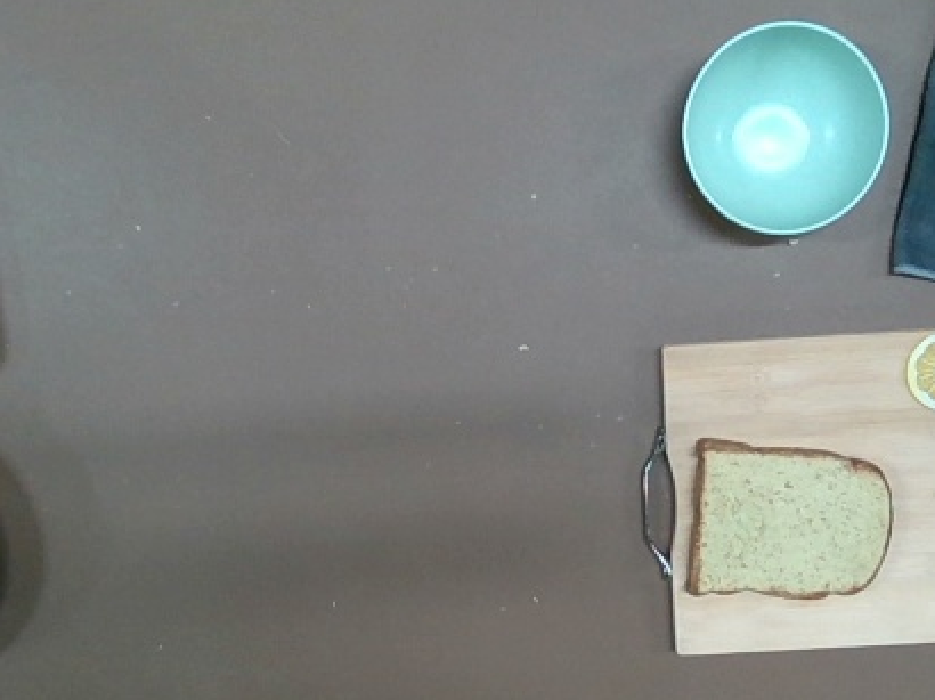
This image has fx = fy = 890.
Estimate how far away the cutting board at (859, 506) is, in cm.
67.3
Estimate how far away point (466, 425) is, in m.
0.66
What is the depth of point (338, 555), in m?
0.67
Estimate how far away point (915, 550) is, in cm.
65.6
